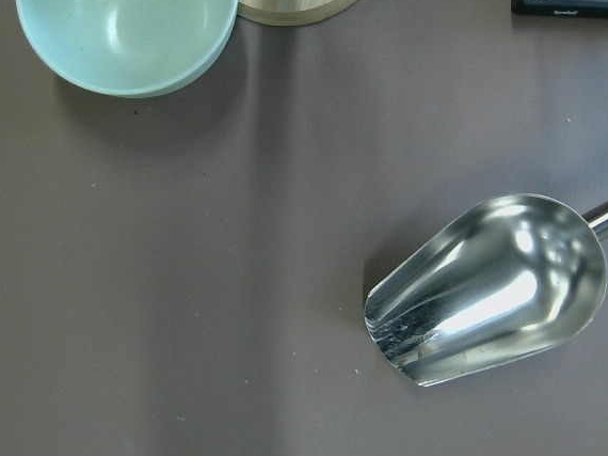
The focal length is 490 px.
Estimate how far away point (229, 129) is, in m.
0.344
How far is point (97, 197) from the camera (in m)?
0.343
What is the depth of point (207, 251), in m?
0.339
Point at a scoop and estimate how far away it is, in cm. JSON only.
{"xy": [492, 285], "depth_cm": 30.3}
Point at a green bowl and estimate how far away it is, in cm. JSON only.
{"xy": [125, 24], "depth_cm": 34.2}
